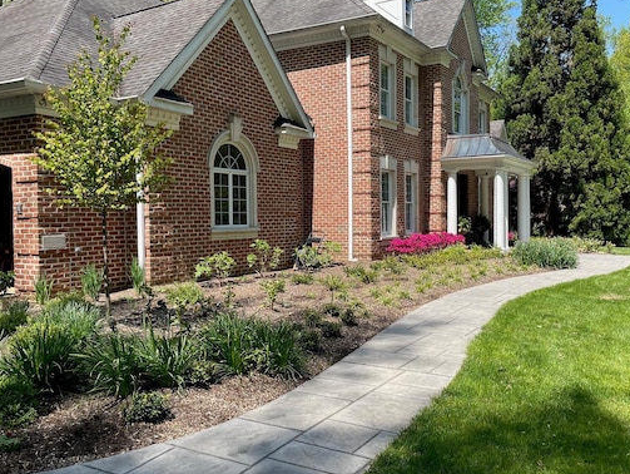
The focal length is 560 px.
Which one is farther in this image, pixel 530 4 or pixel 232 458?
pixel 530 4

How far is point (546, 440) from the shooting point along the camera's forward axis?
408cm

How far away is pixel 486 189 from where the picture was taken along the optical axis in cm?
2437

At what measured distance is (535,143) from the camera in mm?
26395

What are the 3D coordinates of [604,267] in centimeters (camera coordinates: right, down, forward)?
(799, 85, 1524)

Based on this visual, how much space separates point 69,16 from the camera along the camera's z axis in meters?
11.6

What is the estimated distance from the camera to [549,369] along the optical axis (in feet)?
19.2

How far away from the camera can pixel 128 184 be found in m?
7.21

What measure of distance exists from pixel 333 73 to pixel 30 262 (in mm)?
9934

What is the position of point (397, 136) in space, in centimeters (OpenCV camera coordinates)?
(260, -317, 1755)

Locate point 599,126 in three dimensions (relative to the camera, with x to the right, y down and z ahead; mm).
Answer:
(12634, -4925, 24521)

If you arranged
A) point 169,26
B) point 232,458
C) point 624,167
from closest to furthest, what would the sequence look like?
point 232,458
point 169,26
point 624,167

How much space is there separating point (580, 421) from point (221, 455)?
2.82 meters

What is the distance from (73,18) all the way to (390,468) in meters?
11.3

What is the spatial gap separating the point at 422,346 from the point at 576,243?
16758 mm

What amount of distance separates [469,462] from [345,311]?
4.79 meters

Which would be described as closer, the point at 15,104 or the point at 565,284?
the point at 15,104

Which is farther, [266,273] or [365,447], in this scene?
[266,273]

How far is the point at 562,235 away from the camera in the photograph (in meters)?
26.2

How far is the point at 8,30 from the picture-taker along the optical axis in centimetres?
1211

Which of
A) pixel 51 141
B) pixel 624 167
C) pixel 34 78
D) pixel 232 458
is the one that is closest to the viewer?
pixel 232 458

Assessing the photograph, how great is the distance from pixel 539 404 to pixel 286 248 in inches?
400

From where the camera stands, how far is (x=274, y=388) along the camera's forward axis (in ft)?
18.3
